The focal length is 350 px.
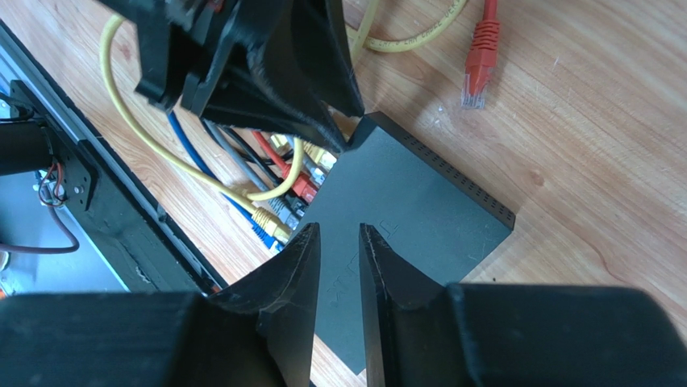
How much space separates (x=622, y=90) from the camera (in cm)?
15.6

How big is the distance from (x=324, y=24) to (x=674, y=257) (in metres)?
0.192

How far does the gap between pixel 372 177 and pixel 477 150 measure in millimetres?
60

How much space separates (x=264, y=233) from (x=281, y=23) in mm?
187

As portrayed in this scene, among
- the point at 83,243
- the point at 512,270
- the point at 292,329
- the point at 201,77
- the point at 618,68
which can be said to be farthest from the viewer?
the point at 83,243

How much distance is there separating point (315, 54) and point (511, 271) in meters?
0.162

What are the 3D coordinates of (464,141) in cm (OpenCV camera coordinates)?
(7.1, -2.8, 19.7)

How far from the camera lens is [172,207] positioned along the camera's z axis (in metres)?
0.362

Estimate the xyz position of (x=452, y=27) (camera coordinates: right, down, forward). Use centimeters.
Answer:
(6.1, -8.8, 18.5)

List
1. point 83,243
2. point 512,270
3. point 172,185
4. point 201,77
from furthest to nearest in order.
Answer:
point 83,243
point 172,185
point 512,270
point 201,77

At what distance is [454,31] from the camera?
18.5 cm

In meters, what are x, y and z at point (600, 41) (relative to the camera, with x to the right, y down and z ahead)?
(0.118, -0.068, 0.155)

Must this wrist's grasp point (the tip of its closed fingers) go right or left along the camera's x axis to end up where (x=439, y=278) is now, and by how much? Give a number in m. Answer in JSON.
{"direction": "right", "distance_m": 0.057}

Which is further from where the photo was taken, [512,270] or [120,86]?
[120,86]

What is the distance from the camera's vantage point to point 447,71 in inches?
7.56

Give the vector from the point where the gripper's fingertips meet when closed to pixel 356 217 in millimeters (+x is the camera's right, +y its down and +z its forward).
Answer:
(11, -1, 65)

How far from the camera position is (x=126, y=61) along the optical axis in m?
0.342

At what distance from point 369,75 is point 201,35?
0.120 meters

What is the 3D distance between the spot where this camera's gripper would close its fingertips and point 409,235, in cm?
6.5

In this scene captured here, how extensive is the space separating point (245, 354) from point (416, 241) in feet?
0.521

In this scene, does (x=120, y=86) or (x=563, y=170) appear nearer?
(x=563, y=170)

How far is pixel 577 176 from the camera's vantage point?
17.3 centimetres

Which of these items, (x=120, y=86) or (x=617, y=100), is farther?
(x=120, y=86)

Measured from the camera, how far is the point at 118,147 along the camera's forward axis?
1.271ft

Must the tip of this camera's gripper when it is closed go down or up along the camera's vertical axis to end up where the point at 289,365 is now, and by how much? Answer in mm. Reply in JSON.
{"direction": "down", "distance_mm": 16}

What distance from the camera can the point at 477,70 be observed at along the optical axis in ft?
0.561

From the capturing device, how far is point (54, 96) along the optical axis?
0.438 m
